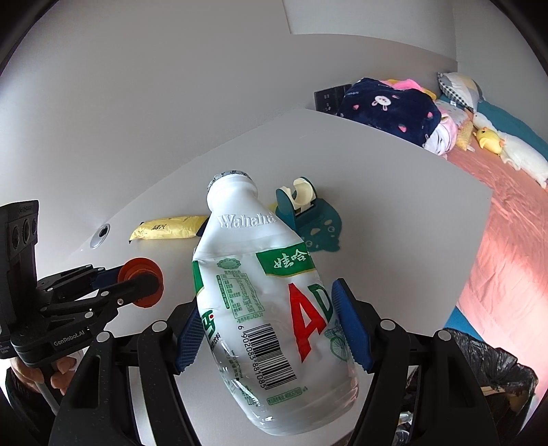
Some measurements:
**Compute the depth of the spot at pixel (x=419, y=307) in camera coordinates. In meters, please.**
about 0.150 m

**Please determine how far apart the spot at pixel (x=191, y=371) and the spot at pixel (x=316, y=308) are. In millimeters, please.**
about 149 mm

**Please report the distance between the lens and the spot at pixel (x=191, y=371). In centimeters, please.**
about 15.4 cm

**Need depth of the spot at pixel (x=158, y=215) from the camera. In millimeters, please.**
about 315 mm

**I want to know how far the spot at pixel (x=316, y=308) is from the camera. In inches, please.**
about 3.6 in

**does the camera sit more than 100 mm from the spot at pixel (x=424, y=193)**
yes

